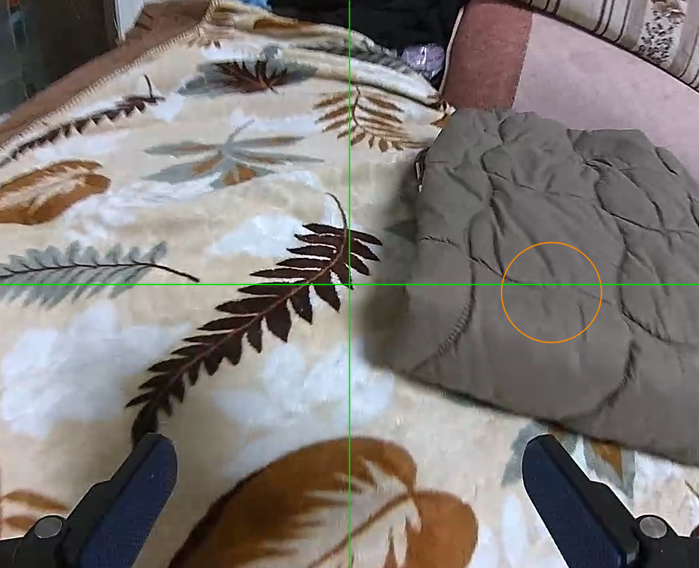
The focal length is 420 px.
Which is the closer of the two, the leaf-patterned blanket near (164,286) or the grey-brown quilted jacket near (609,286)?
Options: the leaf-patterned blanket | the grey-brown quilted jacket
the grey-brown quilted jacket

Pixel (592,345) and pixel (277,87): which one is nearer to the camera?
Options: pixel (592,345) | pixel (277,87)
pixel (592,345)

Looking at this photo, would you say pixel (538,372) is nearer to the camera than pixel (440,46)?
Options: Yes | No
Yes

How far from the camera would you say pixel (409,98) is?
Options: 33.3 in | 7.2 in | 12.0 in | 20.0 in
20.0 in

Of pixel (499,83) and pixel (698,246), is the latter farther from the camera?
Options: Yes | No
No

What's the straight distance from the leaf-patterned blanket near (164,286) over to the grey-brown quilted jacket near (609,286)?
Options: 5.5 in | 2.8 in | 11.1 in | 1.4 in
11.1 in

